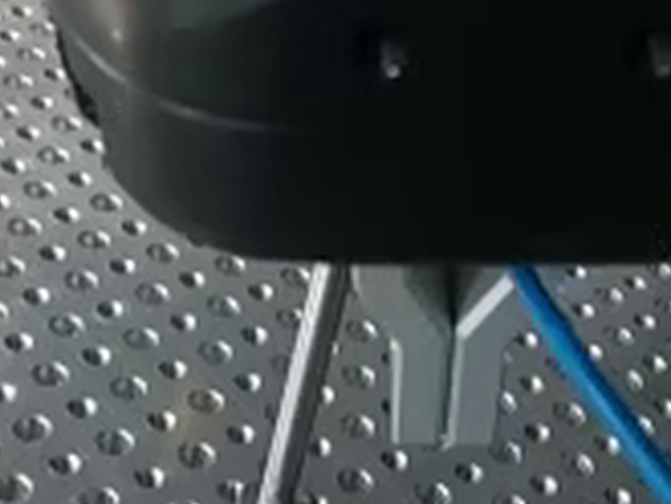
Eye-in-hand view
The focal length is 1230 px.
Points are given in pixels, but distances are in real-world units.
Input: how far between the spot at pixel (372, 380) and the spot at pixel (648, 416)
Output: Just about 8.0 centimeters.
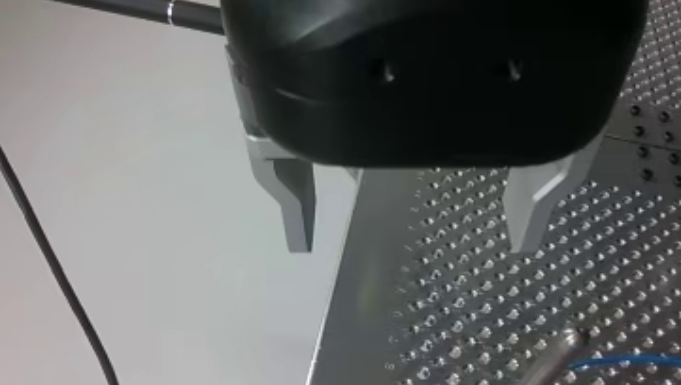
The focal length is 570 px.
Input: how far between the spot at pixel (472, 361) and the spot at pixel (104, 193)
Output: Just about 32.2 centimeters.
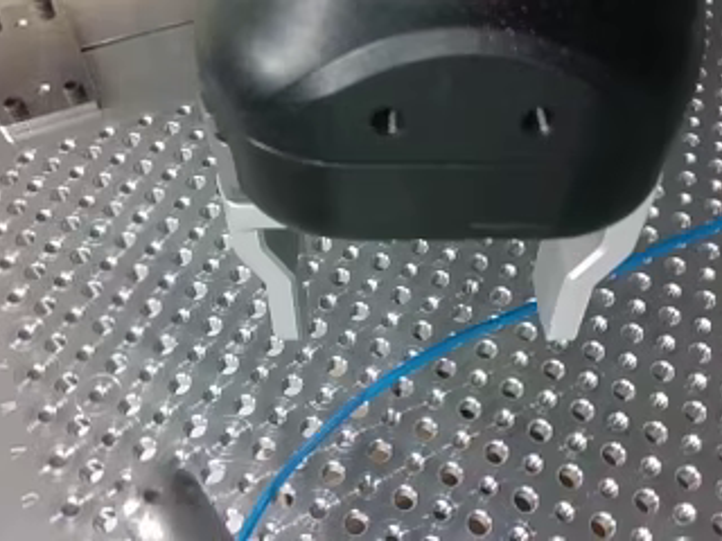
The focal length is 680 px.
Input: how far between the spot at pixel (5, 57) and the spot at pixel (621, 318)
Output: Just about 34.3 centimeters.
